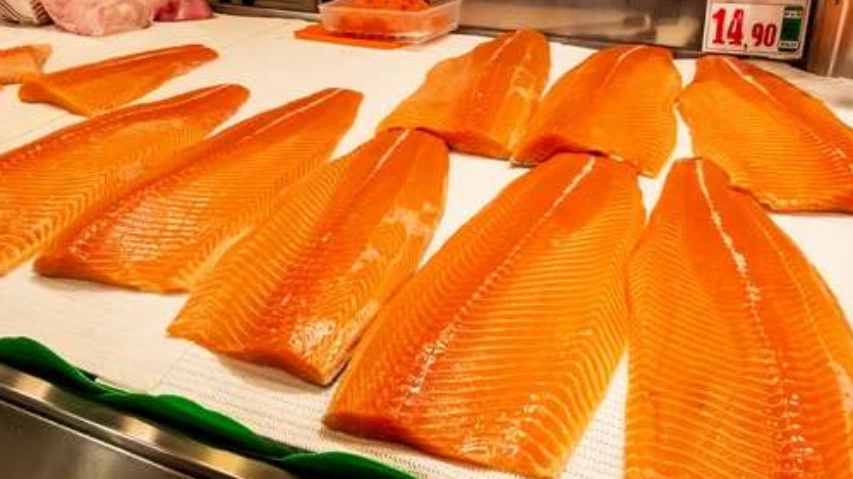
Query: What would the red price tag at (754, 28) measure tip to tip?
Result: 0.135m
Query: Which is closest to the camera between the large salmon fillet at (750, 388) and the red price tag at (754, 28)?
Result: the large salmon fillet
